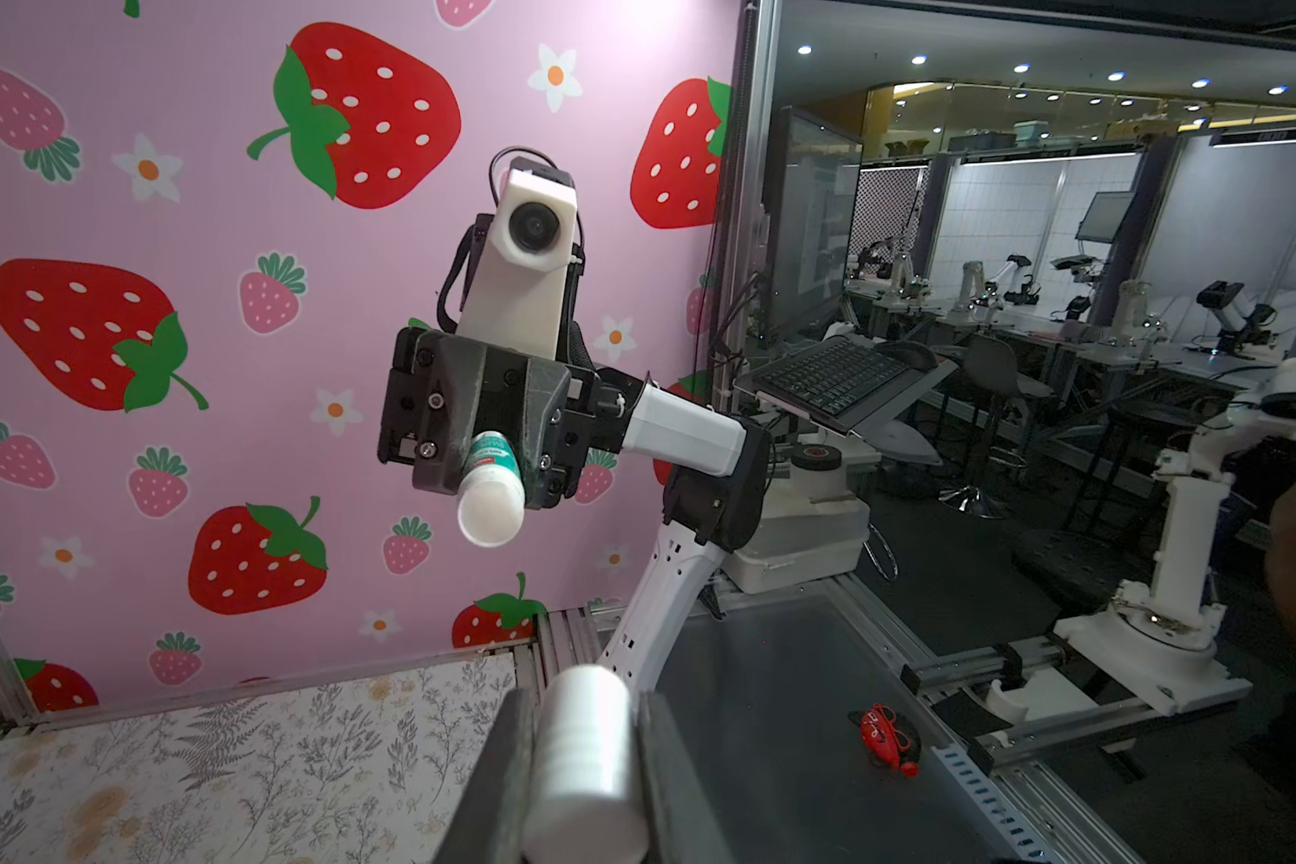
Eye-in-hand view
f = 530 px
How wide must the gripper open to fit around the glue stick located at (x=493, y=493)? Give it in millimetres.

25 mm

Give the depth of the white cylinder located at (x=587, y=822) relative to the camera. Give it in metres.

0.064 m

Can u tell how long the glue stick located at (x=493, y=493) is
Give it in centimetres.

5.0 cm

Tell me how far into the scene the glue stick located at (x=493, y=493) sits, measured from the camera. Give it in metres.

0.204 m

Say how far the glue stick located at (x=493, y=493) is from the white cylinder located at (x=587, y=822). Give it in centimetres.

14.7 cm

